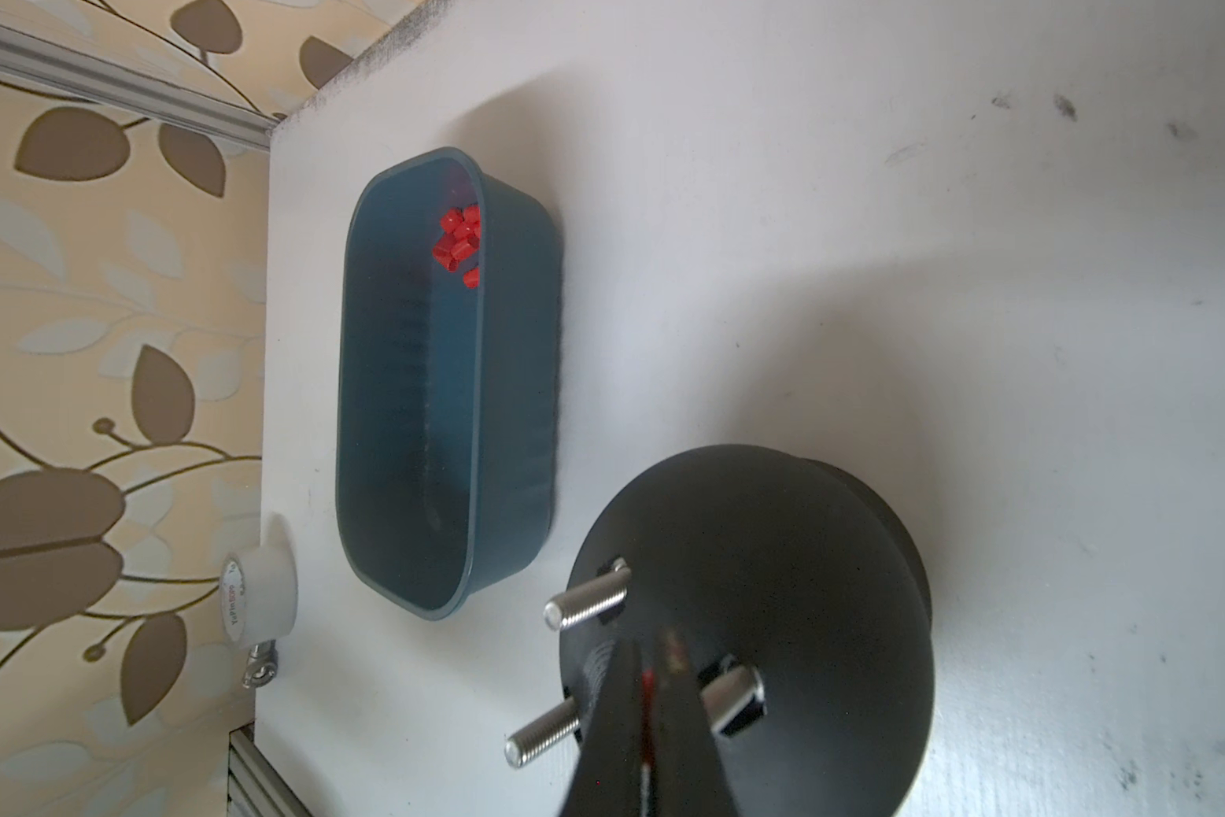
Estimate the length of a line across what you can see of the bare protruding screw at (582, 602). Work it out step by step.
Actual size ~ 2.6 cm
Opposite edges: (547, 624), (630, 574)
Size in pixels = sqrt((630 - 547)**2 + (624 - 574)**2) = 97 px
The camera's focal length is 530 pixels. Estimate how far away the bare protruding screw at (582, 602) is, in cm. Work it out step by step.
Distance = focal length * actual size / size in pixels = 530 * 2.6 / 97 = 14.2 cm
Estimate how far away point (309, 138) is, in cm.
60.0
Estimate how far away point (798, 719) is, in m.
0.127
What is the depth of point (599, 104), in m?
0.318
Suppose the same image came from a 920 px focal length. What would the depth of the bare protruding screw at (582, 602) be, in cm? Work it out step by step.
Distance = focal length * actual size / size in pixels = 920 * 2.6 / 97 = 24.7 cm
